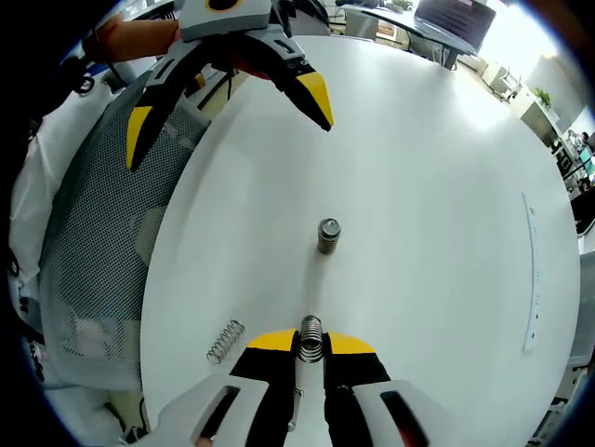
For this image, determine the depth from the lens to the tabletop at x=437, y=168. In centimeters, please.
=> Maybe 20.7 centimeters.
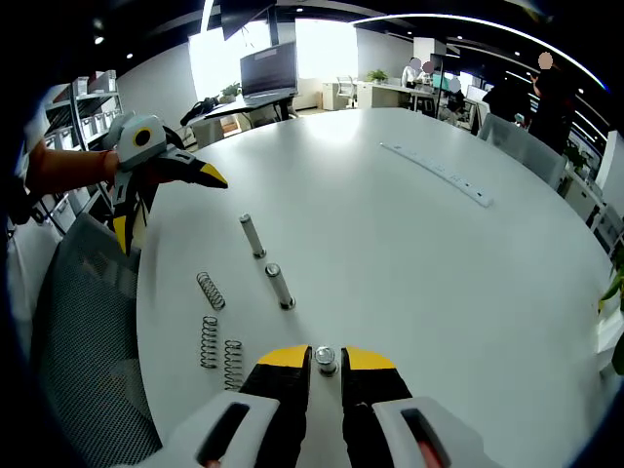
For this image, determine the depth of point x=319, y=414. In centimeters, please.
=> Maybe 12.8 centimeters.
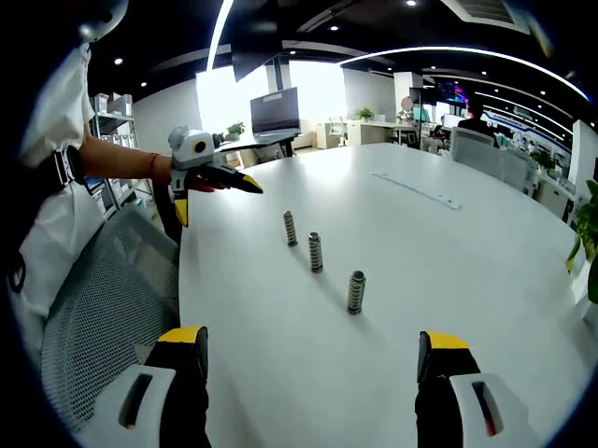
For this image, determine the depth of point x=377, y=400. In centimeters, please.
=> Maybe 12.5 centimeters.
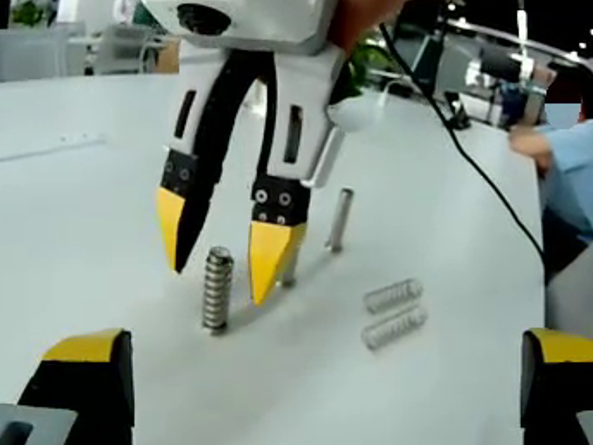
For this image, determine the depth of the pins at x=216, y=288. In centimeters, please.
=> Maybe 19.9 centimeters.
